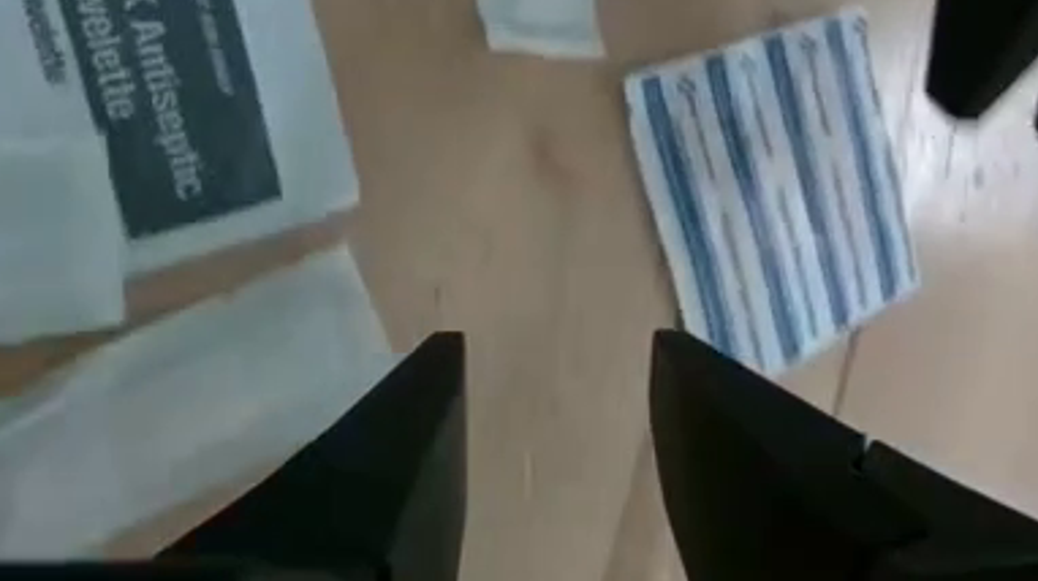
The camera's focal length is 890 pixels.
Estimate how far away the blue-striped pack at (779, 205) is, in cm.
16.7
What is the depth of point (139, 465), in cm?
10.6
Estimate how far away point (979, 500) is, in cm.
6.6
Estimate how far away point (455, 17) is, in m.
0.130
